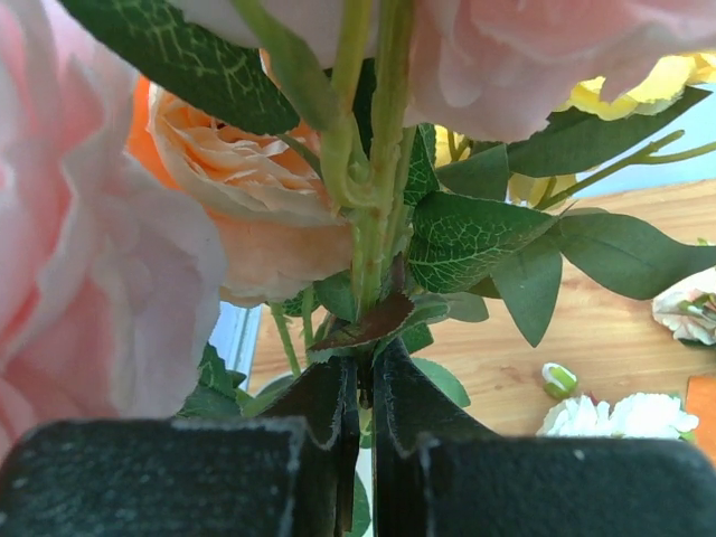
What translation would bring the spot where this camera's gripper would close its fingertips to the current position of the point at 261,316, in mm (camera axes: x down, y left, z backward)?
(41, 125, -466)

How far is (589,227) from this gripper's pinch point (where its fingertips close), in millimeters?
93

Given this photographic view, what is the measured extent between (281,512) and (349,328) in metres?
0.086

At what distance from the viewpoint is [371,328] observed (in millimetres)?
108

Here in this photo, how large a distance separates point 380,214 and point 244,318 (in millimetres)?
544

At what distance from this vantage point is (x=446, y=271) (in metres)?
0.114

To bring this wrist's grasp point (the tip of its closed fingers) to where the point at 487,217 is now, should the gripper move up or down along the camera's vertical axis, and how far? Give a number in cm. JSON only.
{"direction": "up", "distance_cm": 3.0}

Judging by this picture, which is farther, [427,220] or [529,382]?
[529,382]

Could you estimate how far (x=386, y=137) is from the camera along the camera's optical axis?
8.7 centimetres

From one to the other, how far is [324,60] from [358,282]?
5.0cm

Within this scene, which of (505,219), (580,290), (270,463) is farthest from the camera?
(580,290)

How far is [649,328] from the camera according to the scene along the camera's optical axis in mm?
478

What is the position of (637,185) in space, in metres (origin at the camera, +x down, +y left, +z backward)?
(-0.106, -0.354, -0.600)

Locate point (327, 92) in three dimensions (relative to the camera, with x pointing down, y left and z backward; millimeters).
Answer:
(-29, 5, -79)

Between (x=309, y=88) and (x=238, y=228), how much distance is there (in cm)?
4.8

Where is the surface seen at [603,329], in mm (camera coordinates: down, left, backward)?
(63, -254, -490)

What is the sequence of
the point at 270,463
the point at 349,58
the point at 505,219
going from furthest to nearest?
the point at 505,219 → the point at 349,58 → the point at 270,463

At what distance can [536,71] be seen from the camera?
0.236 feet

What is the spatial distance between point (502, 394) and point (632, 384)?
121mm

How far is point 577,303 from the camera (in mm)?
517

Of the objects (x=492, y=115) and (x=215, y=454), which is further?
(x=492, y=115)

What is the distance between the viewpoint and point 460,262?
11.1 cm

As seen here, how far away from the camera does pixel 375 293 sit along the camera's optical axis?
0.114 m

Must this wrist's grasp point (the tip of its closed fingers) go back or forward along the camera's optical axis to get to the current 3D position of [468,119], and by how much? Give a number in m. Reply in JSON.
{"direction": "back", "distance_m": 0.068}

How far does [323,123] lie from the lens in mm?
83

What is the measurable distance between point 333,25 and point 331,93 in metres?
0.011

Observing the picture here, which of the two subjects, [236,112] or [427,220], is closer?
[236,112]
